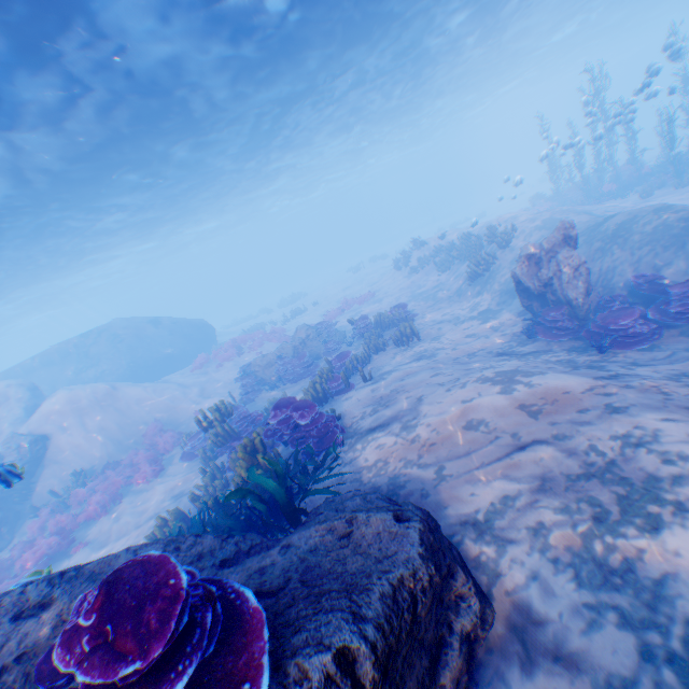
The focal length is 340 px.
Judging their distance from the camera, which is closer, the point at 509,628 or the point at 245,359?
the point at 509,628

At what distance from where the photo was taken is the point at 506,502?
13.6ft

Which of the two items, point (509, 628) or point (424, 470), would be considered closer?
point (509, 628)

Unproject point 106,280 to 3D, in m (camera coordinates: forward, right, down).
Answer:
(47.78, -33.07, -8.88)

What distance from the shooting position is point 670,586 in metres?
2.87

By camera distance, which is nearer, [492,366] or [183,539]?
[183,539]

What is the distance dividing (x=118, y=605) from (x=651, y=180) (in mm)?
29377

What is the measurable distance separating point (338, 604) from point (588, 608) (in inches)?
87.8

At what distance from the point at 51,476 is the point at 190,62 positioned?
17.9 m

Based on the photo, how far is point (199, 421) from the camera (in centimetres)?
1035

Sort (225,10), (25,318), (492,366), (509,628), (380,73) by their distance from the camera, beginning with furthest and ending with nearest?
(25,318) → (380,73) → (225,10) → (492,366) → (509,628)

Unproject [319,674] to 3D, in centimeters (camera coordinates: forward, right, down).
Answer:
(204, -15, 195)

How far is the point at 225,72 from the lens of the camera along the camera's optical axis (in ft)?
45.4

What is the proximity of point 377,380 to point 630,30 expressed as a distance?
214 ft

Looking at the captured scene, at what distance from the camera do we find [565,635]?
9.50 feet

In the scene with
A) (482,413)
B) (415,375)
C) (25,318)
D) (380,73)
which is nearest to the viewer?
(482,413)

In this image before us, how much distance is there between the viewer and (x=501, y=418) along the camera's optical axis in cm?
552

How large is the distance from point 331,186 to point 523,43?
1377 inches

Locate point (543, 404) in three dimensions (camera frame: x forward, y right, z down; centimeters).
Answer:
(545, 314, 94)

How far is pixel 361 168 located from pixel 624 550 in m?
59.4

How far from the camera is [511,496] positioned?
4.19 m

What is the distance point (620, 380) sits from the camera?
583 centimetres

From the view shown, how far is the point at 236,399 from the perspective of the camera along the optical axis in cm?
1716
